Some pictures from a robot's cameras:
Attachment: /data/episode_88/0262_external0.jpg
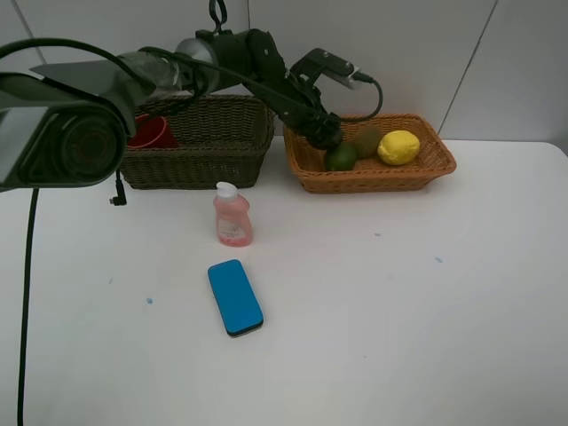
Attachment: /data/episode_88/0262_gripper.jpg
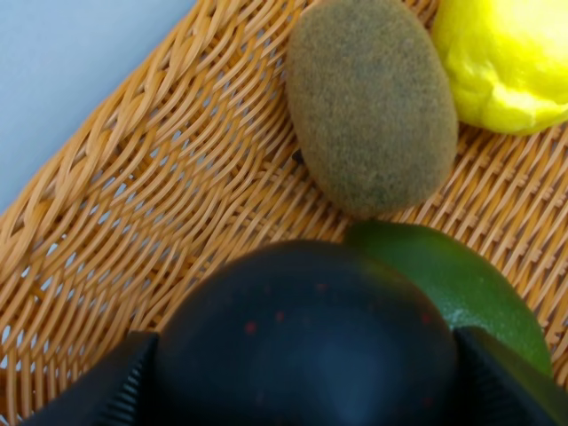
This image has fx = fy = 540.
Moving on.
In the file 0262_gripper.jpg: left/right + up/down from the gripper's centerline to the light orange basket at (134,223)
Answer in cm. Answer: Left by 5.5 centimetres, up by 0.3 centimetres
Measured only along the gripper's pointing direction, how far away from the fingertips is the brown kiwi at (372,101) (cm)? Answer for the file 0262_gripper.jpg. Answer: Approximately 6.4 centimetres
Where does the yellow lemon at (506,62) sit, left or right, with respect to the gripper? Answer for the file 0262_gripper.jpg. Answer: Right
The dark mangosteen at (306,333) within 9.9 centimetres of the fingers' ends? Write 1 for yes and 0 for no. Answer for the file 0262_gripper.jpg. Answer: 1
